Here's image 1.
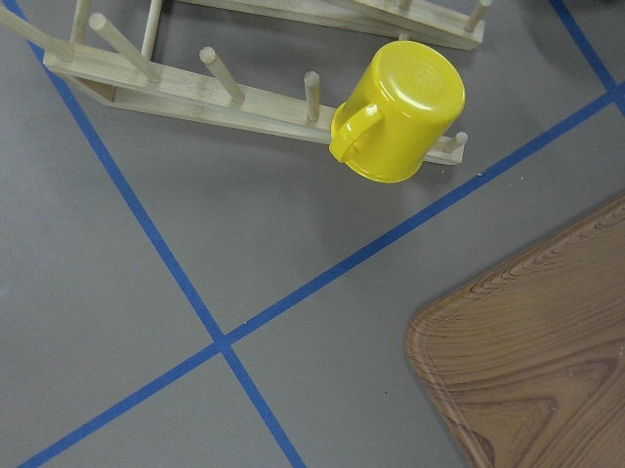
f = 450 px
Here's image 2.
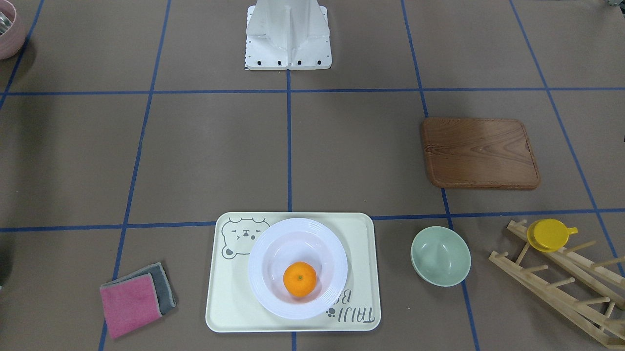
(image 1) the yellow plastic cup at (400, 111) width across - 6.3 cm
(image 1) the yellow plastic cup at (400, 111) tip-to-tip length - 9.4 cm
